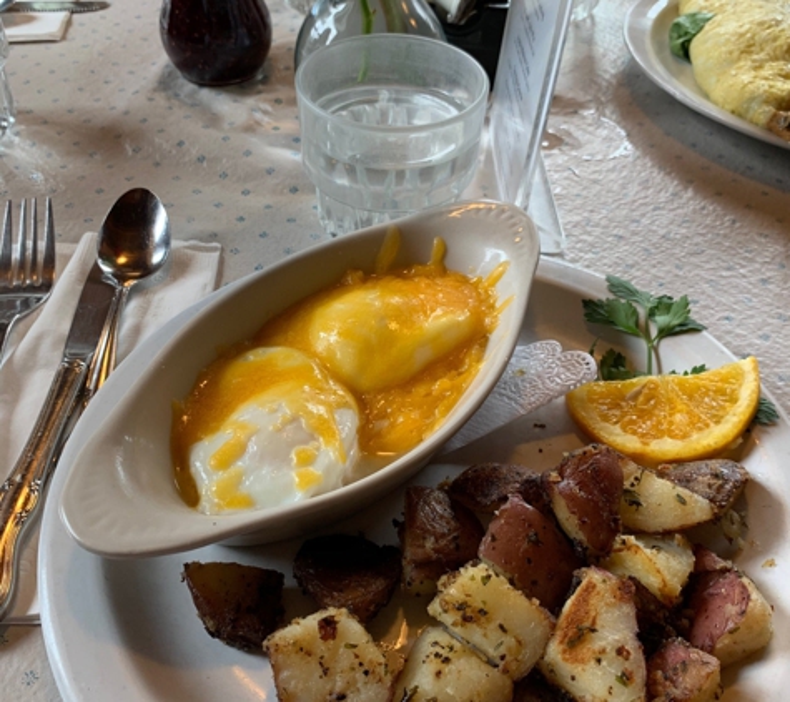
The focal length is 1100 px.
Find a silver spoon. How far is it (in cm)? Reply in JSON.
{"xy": [128, 263], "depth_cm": 47.9}
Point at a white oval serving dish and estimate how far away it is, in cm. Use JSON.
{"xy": [148, 388], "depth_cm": 37.0}
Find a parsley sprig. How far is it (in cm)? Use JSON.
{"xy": [649, 330], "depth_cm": 44.0}
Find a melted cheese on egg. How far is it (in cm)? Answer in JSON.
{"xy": [333, 386], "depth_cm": 39.9}
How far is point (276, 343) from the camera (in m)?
0.414
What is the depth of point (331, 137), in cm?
47.4
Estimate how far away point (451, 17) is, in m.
0.588
